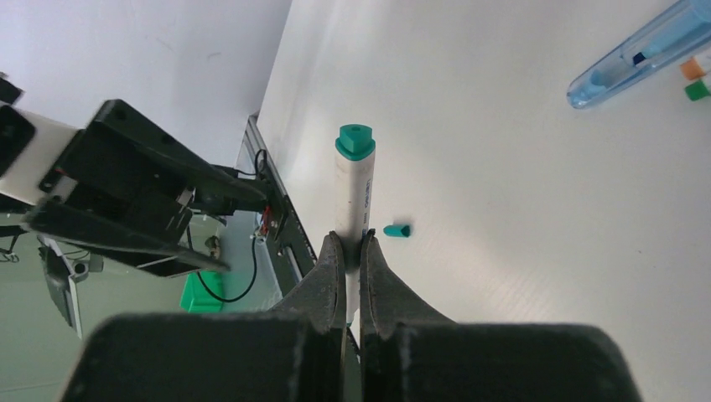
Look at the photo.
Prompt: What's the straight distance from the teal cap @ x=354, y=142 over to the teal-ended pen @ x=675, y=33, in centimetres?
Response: 19.6

